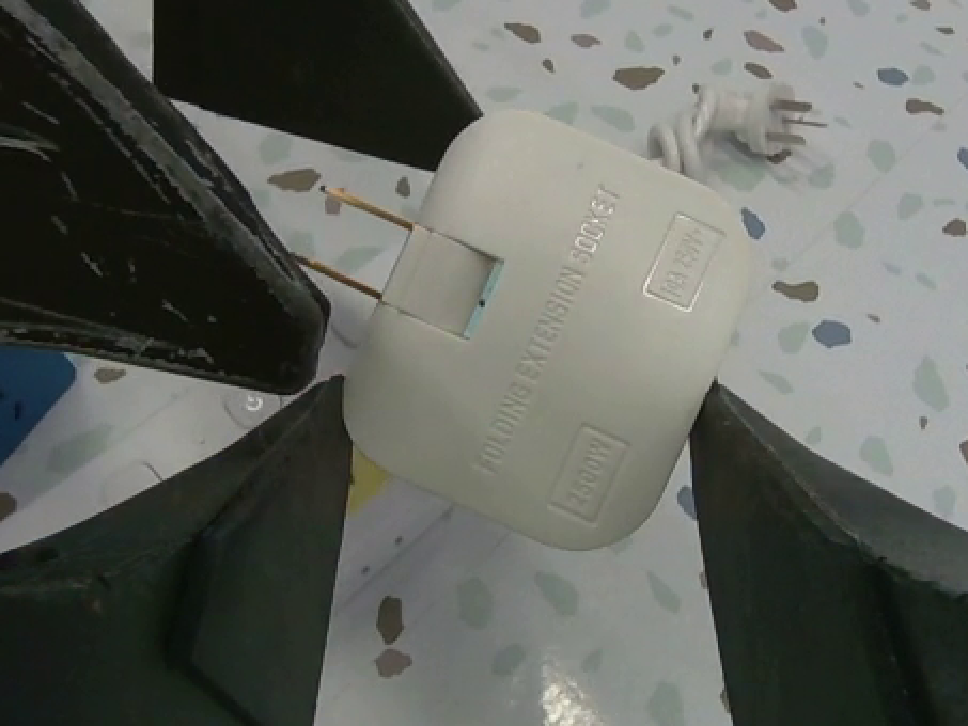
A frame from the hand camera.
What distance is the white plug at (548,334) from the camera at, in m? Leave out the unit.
0.136
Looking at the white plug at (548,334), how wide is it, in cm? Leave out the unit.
5.4
